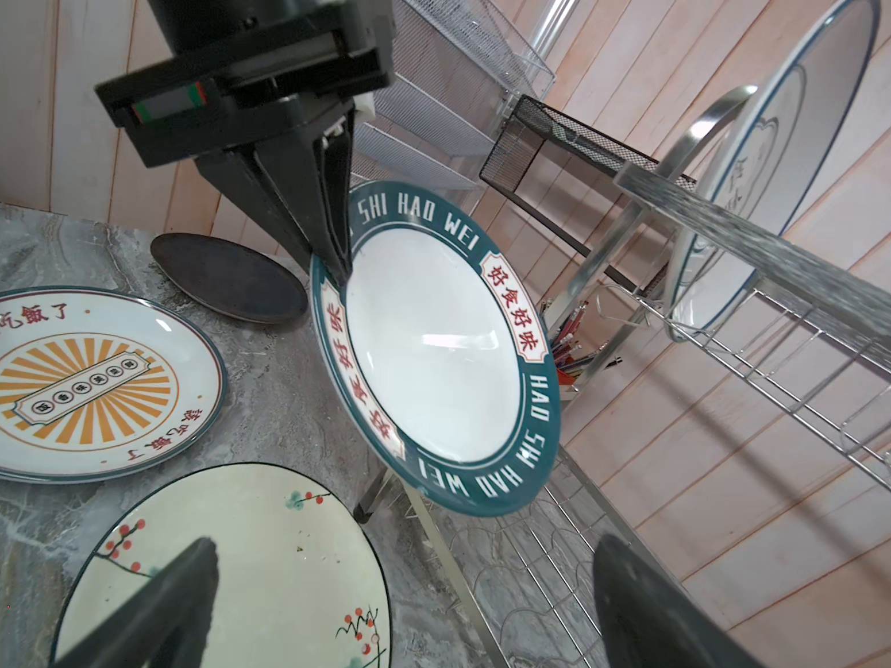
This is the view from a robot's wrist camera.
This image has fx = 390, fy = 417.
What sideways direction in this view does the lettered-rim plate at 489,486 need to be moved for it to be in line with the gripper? Left.
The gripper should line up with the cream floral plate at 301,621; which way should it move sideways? Left.
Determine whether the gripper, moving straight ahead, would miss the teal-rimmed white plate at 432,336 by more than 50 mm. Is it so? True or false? False.
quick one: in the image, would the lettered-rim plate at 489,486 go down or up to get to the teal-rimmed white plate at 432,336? Up.
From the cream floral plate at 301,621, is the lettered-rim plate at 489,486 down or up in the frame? Up.
